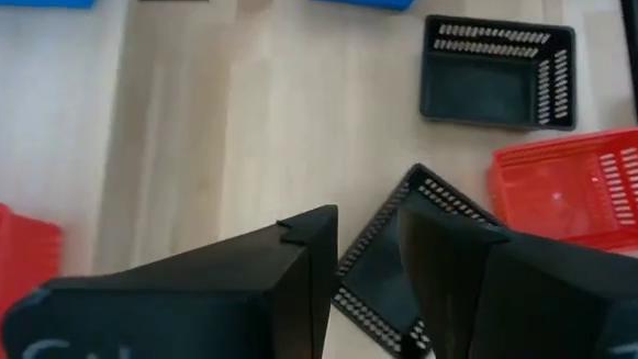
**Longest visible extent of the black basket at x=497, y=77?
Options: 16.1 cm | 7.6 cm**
16.1 cm

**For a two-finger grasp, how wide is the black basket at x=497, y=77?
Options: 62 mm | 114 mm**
114 mm

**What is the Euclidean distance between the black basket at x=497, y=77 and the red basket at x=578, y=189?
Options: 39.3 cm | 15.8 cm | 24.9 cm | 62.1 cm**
15.8 cm

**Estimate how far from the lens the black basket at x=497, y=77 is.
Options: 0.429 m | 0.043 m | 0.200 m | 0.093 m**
0.429 m

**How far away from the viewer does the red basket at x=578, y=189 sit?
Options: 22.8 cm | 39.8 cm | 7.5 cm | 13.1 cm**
39.8 cm

